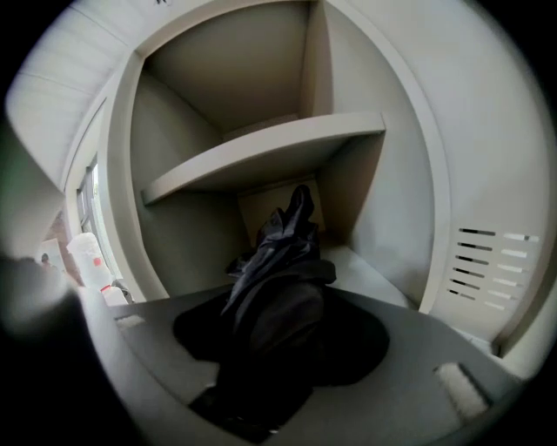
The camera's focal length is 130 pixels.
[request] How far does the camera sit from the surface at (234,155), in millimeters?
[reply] about 105 mm
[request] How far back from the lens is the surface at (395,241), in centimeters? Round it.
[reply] about 13 cm
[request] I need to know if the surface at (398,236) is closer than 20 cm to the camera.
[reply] yep
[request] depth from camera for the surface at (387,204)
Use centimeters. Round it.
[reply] about 13 cm
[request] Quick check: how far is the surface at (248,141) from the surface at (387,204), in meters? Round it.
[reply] about 0.17 m
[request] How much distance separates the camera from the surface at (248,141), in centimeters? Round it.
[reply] about 10 cm
